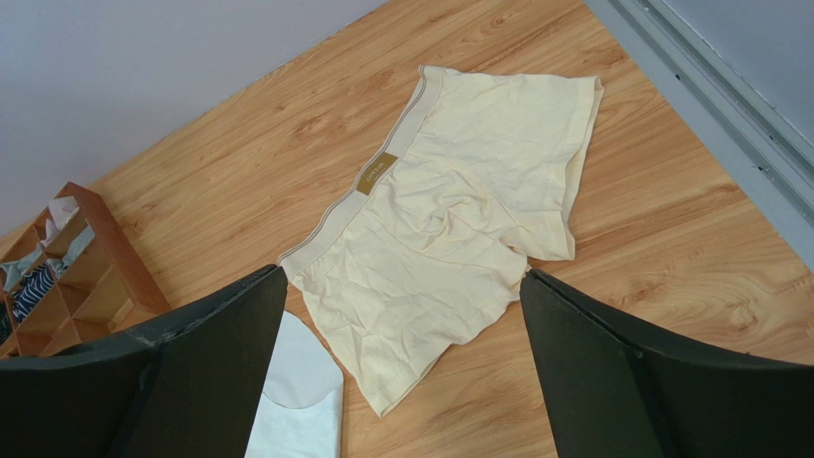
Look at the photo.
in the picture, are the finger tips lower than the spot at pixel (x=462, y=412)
No.
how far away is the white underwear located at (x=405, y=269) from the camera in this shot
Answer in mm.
~402 millimeters.
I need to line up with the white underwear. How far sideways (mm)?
Right 4 millimeters.
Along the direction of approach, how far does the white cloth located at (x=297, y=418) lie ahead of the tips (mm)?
~24 millimeters.
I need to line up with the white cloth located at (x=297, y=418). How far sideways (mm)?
Left 98 millimeters.
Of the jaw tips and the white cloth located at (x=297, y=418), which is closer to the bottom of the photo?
The white cloth located at (x=297, y=418).
